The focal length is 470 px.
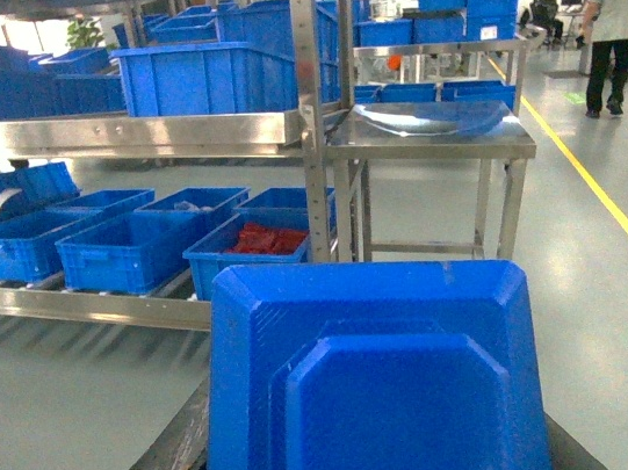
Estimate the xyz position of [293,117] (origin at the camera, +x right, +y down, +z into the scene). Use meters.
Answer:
(-0.051, -0.287, 1.171)

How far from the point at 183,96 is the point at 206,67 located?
0.300 ft

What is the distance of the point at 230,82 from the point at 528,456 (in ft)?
3.74

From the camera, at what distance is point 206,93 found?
113.4 cm

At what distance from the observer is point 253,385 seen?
61 millimetres

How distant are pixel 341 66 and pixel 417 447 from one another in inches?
71.94

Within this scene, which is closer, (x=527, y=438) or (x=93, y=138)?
(x=527, y=438)

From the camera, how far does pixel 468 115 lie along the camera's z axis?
1540 millimetres

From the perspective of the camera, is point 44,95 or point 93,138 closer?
point 93,138

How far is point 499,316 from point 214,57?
1149 millimetres

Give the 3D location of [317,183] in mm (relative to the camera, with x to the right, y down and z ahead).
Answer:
(10, -138, 1288)

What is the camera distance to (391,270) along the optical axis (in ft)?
0.23

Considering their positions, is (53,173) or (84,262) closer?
(84,262)

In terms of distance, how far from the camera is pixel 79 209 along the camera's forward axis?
6.637ft

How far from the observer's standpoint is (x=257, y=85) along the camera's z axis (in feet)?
3.87

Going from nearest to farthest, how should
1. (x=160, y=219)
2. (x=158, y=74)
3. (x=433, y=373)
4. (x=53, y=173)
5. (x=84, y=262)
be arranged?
(x=433, y=373)
(x=158, y=74)
(x=84, y=262)
(x=160, y=219)
(x=53, y=173)

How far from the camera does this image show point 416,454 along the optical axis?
0.203ft

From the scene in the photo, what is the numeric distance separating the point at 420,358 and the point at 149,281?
61.96 inches

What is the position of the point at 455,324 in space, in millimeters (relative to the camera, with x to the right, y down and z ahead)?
(19, 12, 63)

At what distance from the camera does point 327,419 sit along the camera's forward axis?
60 mm

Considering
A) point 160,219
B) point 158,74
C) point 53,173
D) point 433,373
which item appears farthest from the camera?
point 53,173

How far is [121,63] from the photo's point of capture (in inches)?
45.46
